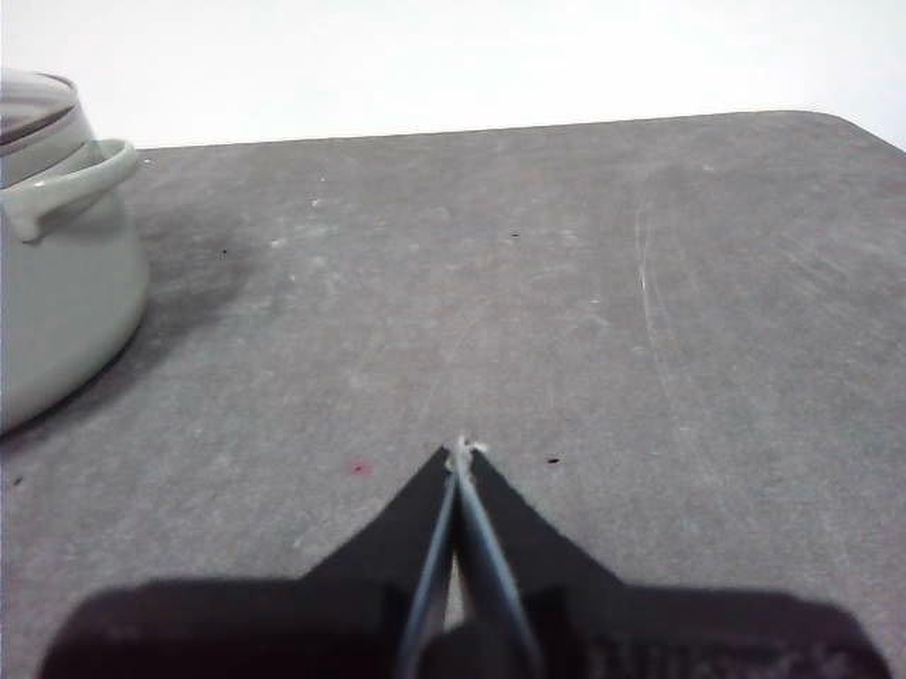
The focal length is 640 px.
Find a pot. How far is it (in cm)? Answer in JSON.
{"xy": [57, 283], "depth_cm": 30.9}
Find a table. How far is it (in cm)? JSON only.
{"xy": [637, 283], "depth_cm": 42.2}
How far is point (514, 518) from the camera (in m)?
0.096
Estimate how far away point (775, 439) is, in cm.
29.7
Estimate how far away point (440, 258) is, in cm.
47.0
